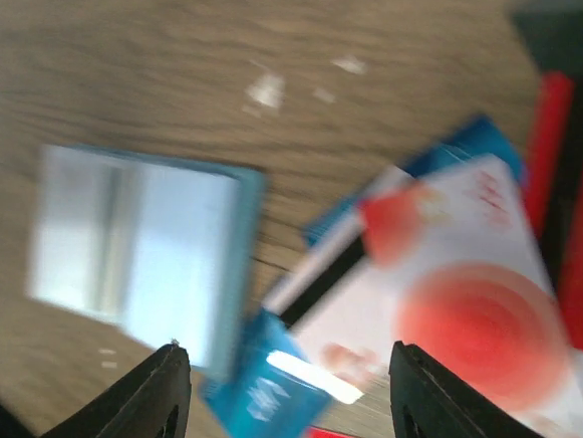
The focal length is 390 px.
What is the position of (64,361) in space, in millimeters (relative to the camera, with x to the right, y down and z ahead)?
(-155, 97, 260)

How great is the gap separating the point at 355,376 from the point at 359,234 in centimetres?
5.8

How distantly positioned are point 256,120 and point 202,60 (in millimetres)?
50

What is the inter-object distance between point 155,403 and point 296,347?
0.104m

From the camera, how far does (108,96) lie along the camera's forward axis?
0.793 feet

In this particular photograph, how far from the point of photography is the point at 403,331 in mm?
148

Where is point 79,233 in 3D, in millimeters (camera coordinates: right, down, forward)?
(-124, 9, 225)

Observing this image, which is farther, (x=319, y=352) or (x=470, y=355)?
(x=319, y=352)

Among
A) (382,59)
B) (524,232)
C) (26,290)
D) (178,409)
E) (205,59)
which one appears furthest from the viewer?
(26,290)

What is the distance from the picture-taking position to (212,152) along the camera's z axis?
0.654 feet

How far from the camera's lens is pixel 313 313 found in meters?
0.168

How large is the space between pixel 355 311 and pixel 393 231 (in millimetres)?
36

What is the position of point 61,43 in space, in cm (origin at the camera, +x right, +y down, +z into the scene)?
(-16.0, -12.2, 26.9)

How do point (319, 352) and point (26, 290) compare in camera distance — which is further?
point (26, 290)

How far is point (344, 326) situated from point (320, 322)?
0.43 inches

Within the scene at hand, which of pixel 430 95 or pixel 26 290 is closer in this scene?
pixel 430 95

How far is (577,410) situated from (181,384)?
12.2 cm

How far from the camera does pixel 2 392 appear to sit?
301 mm

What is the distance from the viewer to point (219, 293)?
18.5 cm

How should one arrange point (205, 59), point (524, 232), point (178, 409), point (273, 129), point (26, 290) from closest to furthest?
point (178, 409) < point (524, 232) < point (273, 129) < point (205, 59) < point (26, 290)

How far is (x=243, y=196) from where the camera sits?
0.181 metres

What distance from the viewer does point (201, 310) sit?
189mm

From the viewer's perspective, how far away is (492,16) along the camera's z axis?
13.9 cm
